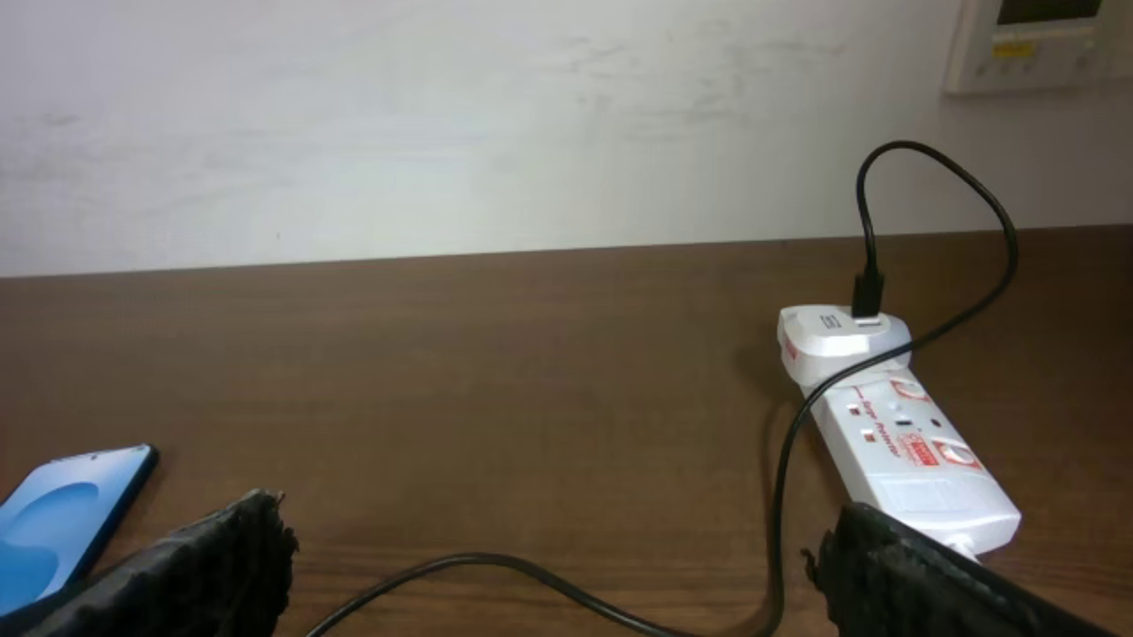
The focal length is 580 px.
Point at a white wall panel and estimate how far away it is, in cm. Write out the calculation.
Location: (1045, 43)
Opposite edges: (953, 47), (1094, 47)
Size in the image = 1094 - 953 = 141 px
Actual size: about 11.6 cm
Depth = focal length * actual size / size in the image = 580 * 11.6 / 141 = 47.7 cm
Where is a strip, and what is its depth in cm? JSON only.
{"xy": [909, 441], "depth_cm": 30.5}
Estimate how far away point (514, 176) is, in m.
0.597
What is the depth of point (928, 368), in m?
0.404
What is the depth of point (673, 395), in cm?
39.9
